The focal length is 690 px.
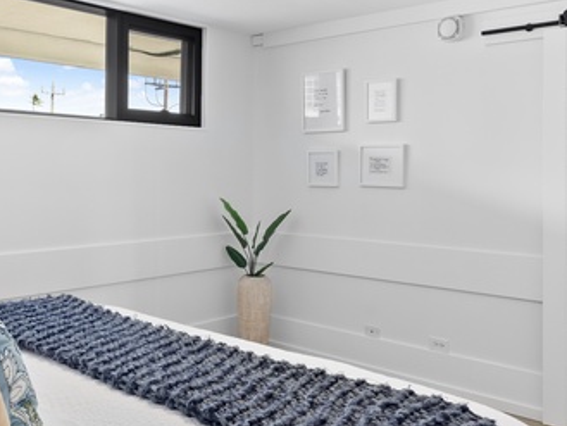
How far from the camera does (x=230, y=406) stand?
1.73 meters

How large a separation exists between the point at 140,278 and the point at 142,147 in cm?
83

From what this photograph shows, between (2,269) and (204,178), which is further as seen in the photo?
(204,178)

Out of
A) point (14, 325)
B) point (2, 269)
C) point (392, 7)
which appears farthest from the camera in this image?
point (392, 7)

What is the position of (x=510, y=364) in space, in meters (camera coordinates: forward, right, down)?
(4.06, 1.24, 0.83)

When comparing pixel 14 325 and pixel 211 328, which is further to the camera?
pixel 211 328

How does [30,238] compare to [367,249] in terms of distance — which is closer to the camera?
[30,238]

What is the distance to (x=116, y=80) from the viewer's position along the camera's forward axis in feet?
13.4

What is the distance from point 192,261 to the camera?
463 cm

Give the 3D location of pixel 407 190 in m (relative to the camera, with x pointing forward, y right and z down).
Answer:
(4.39, 0.74, -0.15)

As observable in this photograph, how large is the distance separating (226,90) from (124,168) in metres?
1.09

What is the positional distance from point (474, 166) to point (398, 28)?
98 centimetres

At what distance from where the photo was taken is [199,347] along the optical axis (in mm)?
2222

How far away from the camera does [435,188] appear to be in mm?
4271

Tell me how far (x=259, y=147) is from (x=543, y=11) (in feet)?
6.98

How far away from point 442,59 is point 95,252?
2360mm

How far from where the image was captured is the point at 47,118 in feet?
12.1

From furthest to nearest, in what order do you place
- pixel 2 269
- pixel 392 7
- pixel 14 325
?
pixel 392 7, pixel 2 269, pixel 14 325

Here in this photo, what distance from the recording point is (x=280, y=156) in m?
4.99

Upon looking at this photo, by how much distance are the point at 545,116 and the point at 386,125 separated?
0.97m

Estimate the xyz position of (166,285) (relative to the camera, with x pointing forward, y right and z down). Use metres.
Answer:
(4.48, -0.79, 0.47)

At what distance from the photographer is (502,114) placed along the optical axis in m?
4.00

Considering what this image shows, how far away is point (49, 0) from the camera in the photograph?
372cm
